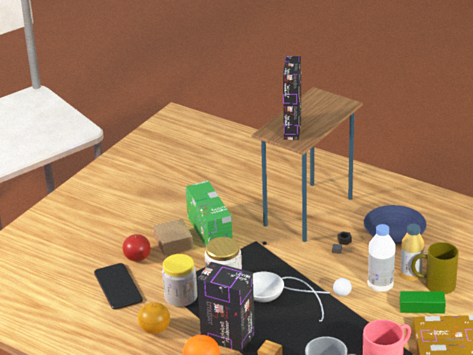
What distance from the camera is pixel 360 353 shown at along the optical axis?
2806 millimetres

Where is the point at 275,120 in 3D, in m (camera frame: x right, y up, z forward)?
(0.096, 0.139, 3.103)

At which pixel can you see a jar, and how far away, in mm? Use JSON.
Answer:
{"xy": [179, 280], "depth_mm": 2912}

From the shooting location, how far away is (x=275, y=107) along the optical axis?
4959 mm

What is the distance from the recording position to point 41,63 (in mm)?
5322

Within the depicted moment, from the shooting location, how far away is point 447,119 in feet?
15.887

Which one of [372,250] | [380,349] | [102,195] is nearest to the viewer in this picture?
[380,349]

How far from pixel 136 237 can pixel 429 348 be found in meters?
0.774

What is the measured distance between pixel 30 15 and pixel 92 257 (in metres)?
1.222

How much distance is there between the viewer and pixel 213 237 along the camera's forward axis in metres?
3.113

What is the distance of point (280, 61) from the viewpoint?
17.298 feet

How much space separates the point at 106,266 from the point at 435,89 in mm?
2315

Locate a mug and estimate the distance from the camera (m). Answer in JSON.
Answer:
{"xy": [384, 338], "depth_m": 2.796}

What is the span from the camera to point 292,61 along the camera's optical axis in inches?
117.24

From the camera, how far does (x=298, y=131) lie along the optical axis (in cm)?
301.1

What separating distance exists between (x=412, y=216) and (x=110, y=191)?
2.647 ft

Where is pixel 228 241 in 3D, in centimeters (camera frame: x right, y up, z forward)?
(-1.8, -15.1, 297.6)

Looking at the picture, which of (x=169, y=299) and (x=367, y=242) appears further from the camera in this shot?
(x=367, y=242)

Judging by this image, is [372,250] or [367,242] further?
[367,242]
